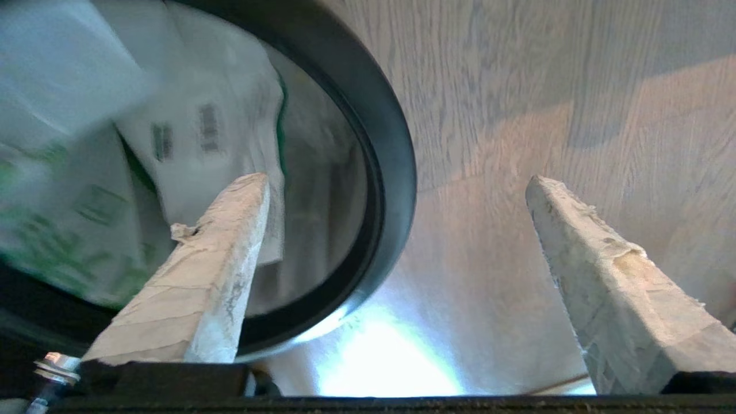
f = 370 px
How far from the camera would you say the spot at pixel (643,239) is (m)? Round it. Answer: Close to 0.74 m.
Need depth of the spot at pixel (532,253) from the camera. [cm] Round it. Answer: Looks like 70 cm.
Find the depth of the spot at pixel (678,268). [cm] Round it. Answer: It's roughly 82 cm from the lens.
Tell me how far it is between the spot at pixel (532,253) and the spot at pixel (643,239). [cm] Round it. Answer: Looks like 25 cm.
